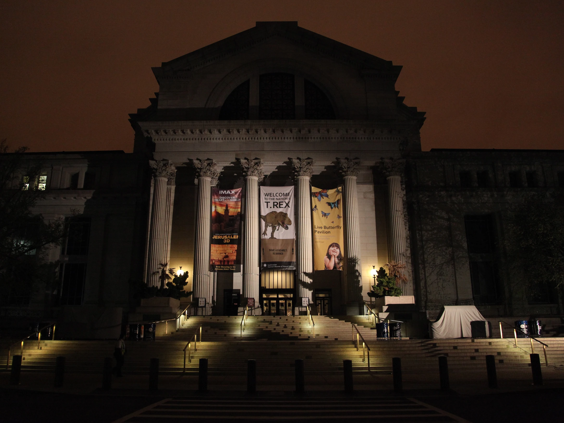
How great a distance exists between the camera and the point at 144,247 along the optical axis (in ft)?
121

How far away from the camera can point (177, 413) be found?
34.5 feet

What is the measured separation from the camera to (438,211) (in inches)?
1479

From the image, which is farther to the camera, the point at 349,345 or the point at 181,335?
the point at 181,335

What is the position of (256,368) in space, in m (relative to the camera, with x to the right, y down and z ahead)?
(-1.05, 6.58, 19.11)

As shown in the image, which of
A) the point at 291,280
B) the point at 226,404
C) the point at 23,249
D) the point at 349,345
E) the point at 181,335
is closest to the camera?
the point at 226,404

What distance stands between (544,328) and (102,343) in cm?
2675

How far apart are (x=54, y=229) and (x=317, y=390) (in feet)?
72.7

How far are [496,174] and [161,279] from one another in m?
28.7

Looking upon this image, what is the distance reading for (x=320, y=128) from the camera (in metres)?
34.4

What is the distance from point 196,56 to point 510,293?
31.4 metres

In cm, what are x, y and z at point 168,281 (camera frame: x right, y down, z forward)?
(-814, 499, 3263)

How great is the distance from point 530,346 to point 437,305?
46.0ft

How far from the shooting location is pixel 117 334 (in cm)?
2551

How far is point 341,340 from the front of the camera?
79.6ft

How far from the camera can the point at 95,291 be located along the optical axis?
36372 millimetres

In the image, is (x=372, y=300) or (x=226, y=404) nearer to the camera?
(x=226, y=404)

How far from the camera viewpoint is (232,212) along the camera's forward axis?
1271 inches

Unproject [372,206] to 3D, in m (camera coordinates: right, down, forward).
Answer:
(7.19, -0.40, 36.30)

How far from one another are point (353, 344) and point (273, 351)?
146 inches

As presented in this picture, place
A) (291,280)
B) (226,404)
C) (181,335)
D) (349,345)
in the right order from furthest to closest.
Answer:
(291,280), (181,335), (349,345), (226,404)

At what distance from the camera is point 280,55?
38532 millimetres

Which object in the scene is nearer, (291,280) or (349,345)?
(349,345)
